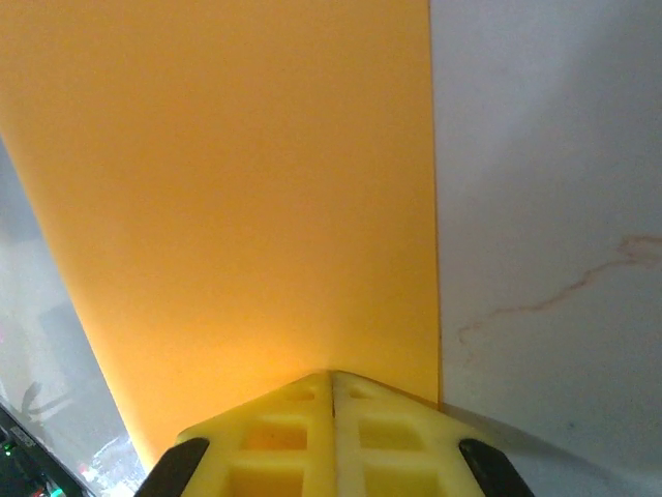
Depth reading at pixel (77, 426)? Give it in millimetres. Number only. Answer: 259
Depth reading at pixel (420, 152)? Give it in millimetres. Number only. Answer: 61
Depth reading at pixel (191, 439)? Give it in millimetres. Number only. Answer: 63
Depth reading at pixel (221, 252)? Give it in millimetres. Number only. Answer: 94
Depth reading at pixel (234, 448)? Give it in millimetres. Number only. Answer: 61
